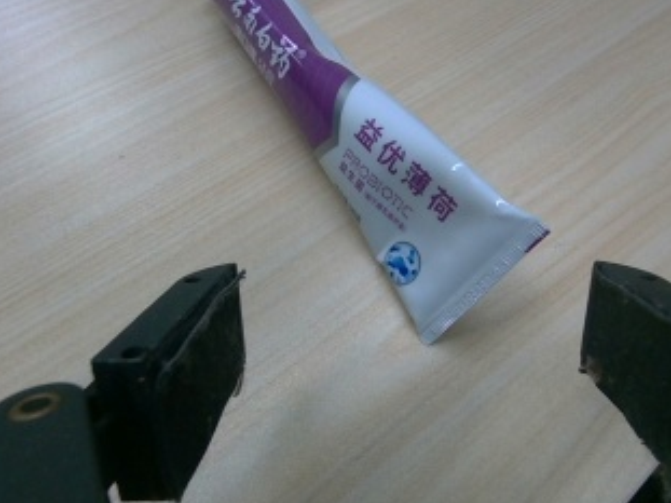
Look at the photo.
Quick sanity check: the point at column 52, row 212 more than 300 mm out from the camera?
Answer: No.
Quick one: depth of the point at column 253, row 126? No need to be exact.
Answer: The camera is 182 mm from the point at column 253, row 126.
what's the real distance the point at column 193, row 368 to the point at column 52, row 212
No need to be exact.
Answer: The distance is about 121 mm.
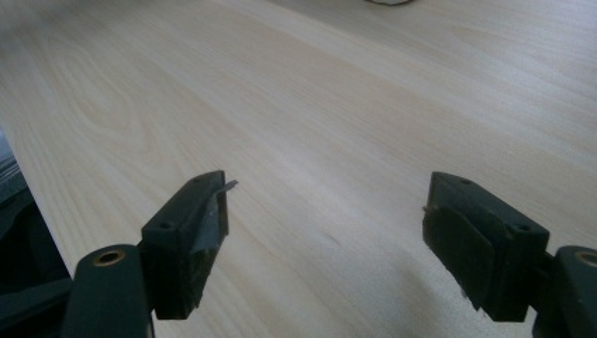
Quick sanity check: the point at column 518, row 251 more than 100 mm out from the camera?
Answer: No.
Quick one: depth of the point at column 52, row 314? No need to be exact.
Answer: The camera is 56 mm from the point at column 52, row 314.
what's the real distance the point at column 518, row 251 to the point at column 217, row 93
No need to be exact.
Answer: The distance is about 183 mm.
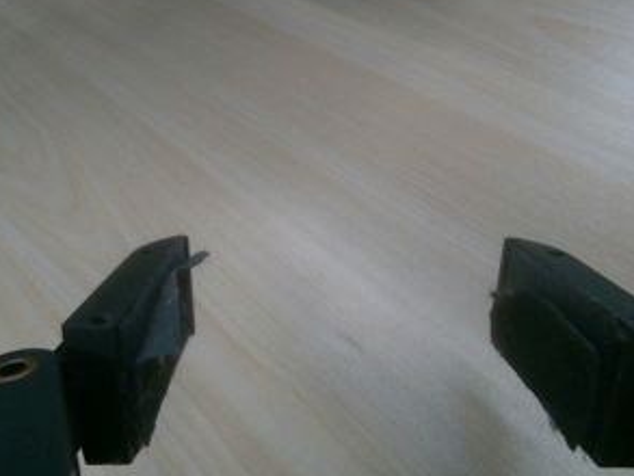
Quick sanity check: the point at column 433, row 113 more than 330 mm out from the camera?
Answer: No.
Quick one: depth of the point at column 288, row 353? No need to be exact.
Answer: The camera is 139 mm from the point at column 288, row 353.
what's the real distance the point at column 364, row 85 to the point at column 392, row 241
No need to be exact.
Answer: The distance is about 78 mm.
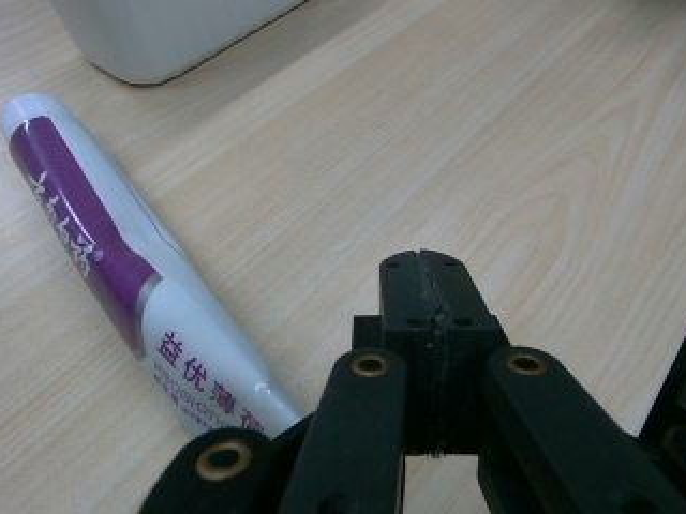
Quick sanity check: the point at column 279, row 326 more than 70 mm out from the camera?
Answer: Yes.
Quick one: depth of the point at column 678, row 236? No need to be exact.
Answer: The camera is 172 mm from the point at column 678, row 236.
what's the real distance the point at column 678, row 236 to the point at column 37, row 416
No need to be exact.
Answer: The distance is about 234 mm.
